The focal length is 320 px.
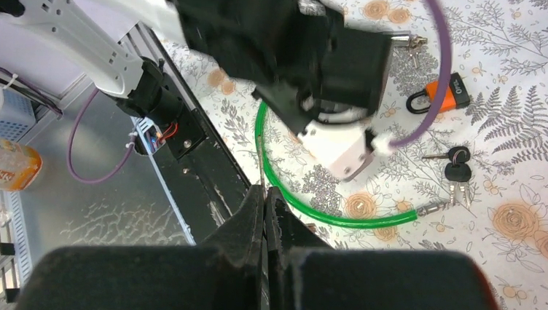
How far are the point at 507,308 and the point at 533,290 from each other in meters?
0.033

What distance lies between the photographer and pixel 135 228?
552 millimetres

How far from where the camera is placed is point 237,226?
0.304 feet

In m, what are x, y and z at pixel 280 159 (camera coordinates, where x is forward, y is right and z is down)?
(0.493, 0.010, 0.007)

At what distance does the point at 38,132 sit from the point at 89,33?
53.9 centimetres

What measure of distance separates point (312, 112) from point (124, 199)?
16.79 inches

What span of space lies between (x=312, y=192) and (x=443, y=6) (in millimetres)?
344

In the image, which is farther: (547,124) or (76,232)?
(76,232)

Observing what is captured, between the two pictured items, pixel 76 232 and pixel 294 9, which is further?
pixel 76 232

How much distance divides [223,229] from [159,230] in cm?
48.9

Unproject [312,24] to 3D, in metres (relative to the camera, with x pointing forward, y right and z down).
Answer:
(0.234, 0.029, -0.097)

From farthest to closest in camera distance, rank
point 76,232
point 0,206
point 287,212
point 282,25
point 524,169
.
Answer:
point 0,206
point 76,232
point 524,169
point 282,25
point 287,212

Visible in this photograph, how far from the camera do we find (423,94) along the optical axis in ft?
1.429

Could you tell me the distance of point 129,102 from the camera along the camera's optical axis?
1.589 feet

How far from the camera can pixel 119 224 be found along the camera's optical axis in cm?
56.9

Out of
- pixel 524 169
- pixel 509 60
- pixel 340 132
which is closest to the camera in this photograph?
pixel 340 132

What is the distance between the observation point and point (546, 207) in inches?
13.93

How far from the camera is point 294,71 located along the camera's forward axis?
236 mm

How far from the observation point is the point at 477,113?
0.410 meters

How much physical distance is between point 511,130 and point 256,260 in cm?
44.2

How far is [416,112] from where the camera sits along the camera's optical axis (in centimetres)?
43.0

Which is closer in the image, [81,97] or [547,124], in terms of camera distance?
[547,124]

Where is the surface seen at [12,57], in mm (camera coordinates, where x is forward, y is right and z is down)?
(656, -560, -208)
